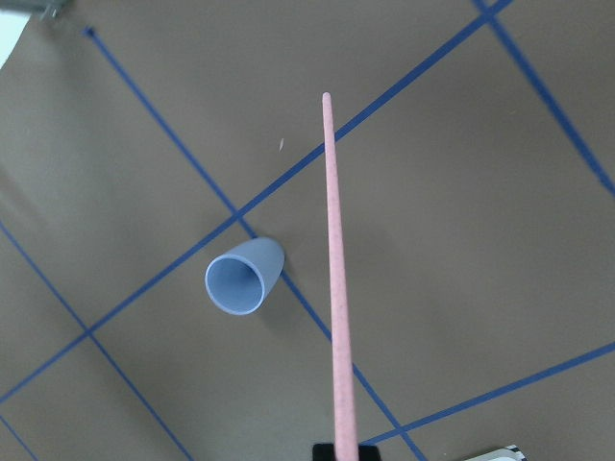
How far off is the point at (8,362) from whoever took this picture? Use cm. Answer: 90.5 centimetres
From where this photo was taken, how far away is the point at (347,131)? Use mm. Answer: 542 millimetres
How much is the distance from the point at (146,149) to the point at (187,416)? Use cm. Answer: 47.1 centimetres
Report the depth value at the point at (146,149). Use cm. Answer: 64.1 centimetres
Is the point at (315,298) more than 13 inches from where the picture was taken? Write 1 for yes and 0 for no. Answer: 1
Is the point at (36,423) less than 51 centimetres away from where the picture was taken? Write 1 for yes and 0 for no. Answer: 0
